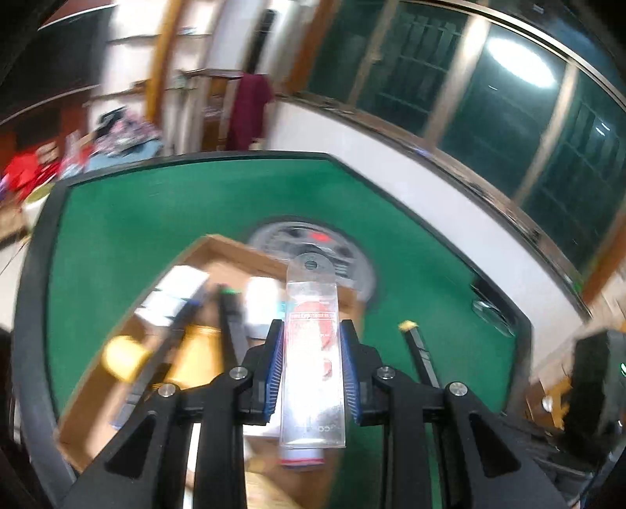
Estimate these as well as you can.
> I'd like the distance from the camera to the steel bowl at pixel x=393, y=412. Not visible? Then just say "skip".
skip
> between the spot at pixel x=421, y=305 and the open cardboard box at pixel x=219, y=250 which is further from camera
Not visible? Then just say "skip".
the spot at pixel x=421, y=305
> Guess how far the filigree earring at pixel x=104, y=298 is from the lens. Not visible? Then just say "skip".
skip
